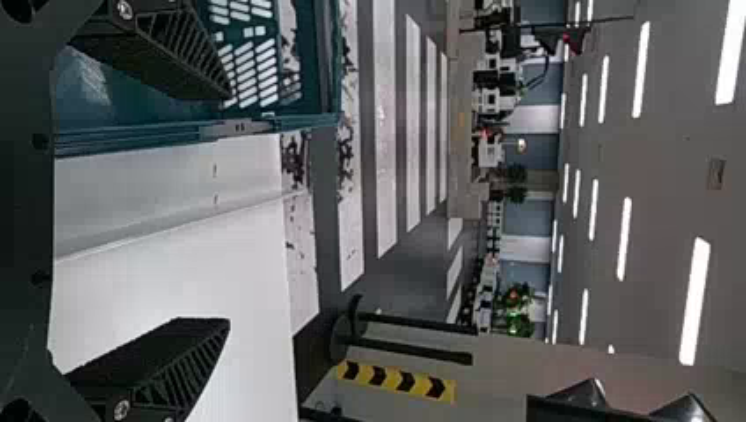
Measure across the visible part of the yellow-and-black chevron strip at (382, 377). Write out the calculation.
Real span ≈ 76.7 cm
Endpoints: (338, 368), (454, 392)
Span in the image = √((454 - 338)² + (392 - 368)²) = 118 px
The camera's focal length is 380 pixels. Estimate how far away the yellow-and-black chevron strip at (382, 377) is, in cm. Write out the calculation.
Distance from the camera = focal length × real span / span in the image = 380 × 76.7 / 118 = 247.0 cm
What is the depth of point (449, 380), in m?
2.369
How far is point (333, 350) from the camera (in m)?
2.469
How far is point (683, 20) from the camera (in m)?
4.021
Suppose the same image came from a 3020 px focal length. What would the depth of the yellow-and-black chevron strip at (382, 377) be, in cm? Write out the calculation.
Distance from the camera = focal length × real span / span in the image = 3020 × 76.7 / 118 = 1963.0 cm
